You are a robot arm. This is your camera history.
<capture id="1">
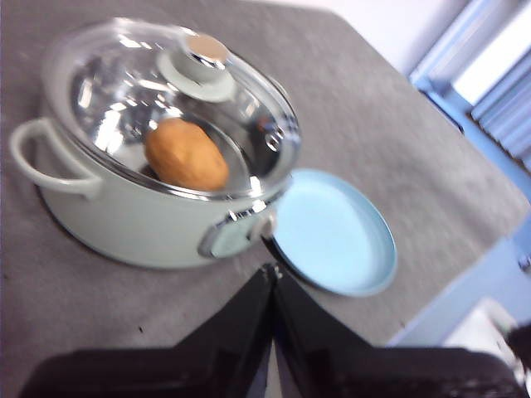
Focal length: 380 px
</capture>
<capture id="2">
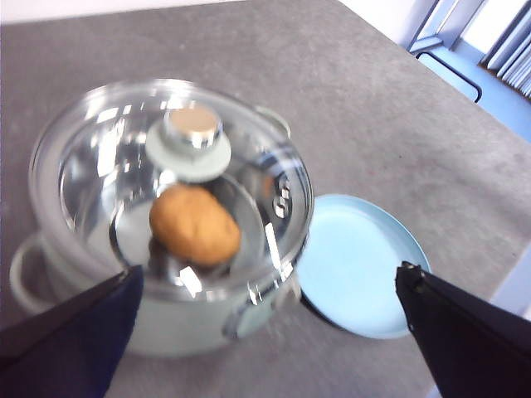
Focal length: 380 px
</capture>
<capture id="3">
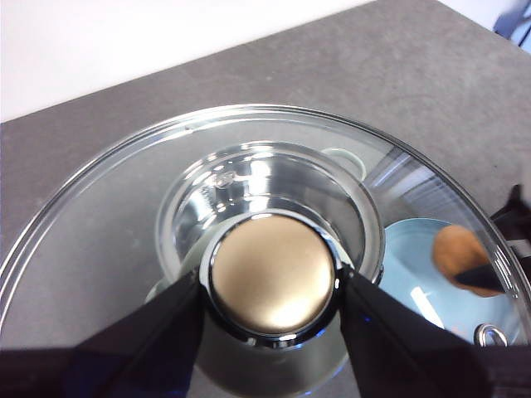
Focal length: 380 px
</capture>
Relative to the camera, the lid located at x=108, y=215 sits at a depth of 0.554 m.
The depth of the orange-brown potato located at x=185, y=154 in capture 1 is 0.361 m.
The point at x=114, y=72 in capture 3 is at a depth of 0.717 m.
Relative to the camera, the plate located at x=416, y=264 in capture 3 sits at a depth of 0.508 m.
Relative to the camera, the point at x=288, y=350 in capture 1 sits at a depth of 0.090 m.
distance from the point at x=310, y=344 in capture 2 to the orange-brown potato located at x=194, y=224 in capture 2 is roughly 0.193 m
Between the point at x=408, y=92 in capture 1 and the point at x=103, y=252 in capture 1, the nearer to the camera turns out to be the point at x=103, y=252 in capture 1.
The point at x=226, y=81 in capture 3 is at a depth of 0.759 m.
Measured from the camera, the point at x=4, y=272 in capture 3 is 0.168 m away.
